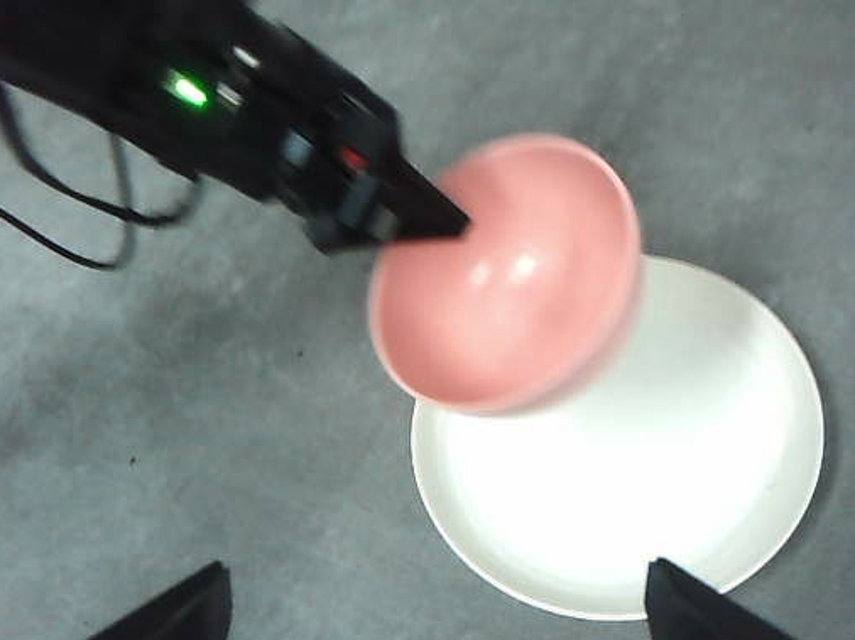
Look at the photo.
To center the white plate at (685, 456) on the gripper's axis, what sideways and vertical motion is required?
12.5 centimeters to the right, 9.4 centimeters down
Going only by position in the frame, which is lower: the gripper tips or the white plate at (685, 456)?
the gripper tips
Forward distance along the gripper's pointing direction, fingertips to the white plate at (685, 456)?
24.7 centimeters
